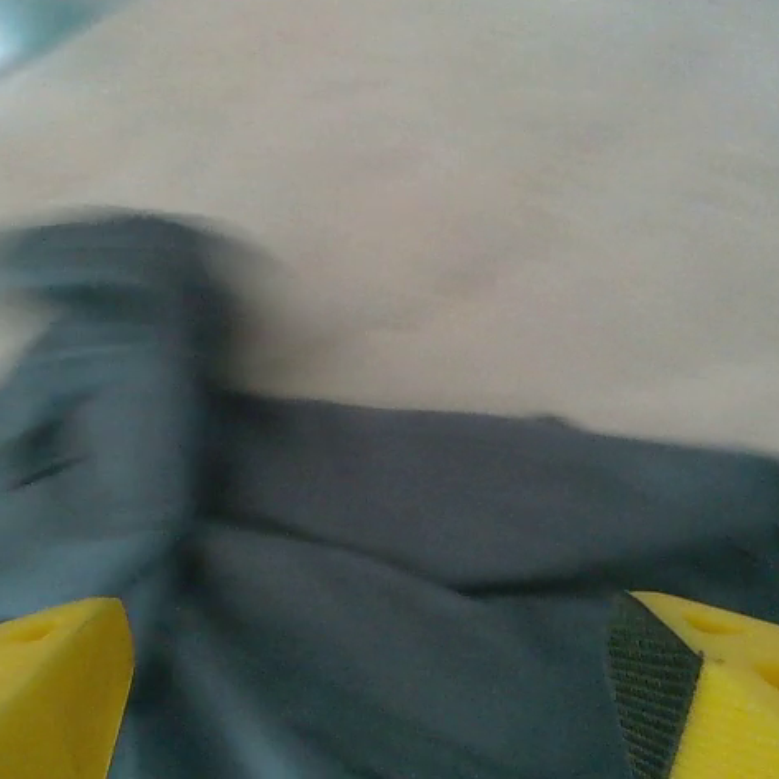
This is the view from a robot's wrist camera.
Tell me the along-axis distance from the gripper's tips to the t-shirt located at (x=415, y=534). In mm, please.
Roughly 129 millimeters.
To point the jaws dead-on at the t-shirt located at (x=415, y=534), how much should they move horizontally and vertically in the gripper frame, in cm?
You'd move 2.0 centimeters to the right and 8.8 centimeters down.
